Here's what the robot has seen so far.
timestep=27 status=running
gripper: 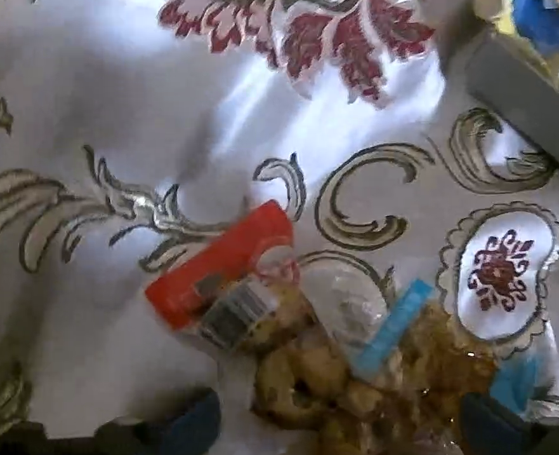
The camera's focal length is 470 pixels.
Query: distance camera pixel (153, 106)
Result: 0.166 metres
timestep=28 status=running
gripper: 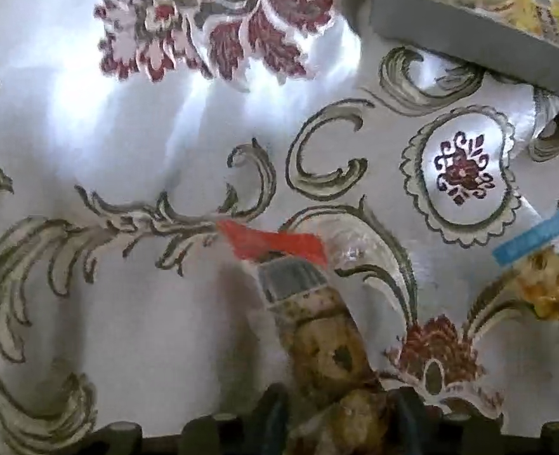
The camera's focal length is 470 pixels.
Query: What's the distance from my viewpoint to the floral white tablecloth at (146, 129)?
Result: 0.202 metres
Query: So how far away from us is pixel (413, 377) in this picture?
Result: 0.177 metres
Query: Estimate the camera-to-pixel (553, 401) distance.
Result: 0.168 metres
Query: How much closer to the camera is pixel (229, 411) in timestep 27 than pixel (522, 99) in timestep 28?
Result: 0.081 metres
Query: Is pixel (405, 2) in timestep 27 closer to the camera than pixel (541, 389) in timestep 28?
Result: no
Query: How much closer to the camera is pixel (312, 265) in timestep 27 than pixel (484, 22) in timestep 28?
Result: 0.036 metres
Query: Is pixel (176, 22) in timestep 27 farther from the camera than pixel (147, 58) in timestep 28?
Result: no
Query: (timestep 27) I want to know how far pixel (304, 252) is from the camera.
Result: 0.187 metres
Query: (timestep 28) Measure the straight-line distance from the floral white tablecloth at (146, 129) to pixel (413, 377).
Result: 0.155 metres
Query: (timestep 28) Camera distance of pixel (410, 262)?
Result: 0.188 metres
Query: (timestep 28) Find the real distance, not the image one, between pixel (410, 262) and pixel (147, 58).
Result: 0.152 metres
